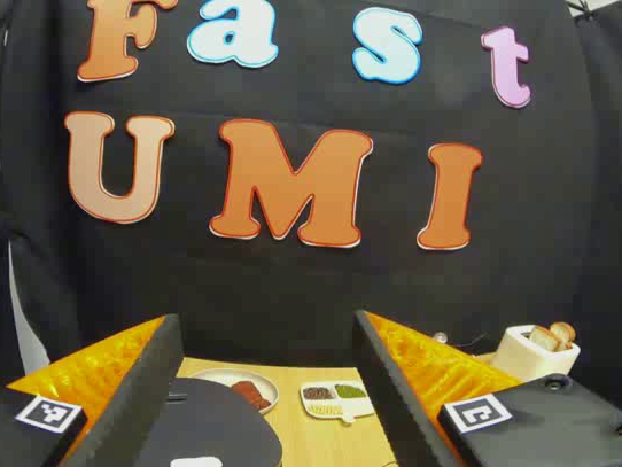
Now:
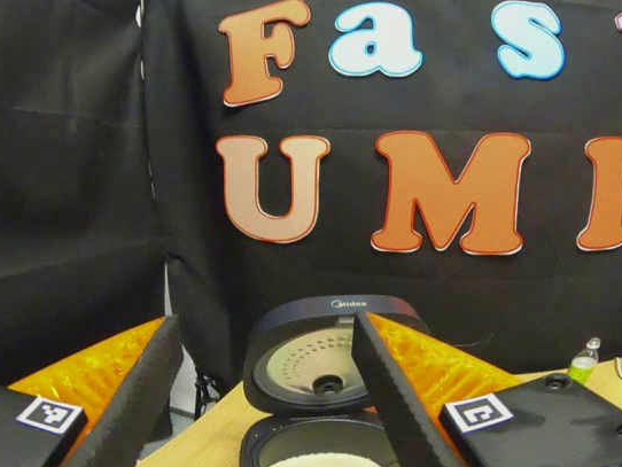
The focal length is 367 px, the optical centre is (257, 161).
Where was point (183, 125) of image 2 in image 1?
[37, 97]
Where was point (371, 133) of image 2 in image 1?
[217, 119]
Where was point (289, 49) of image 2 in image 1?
[150, 31]
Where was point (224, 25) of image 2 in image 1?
[93, 1]
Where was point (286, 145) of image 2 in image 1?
[132, 124]
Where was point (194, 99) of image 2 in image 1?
[51, 71]
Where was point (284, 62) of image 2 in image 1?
[142, 42]
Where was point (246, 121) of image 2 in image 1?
[97, 97]
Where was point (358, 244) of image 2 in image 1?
[197, 229]
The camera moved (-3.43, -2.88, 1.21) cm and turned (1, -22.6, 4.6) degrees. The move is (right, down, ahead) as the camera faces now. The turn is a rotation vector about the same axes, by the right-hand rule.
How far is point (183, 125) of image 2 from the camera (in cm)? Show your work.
In image 1: (37, 97)
Lens distortion: too large to triangulate
Estimated depth ≈ 112.2 cm
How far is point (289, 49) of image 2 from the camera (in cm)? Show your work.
In image 1: (150, 31)
Lens distortion: too large to triangulate
Estimated depth ≈ 95.7 cm
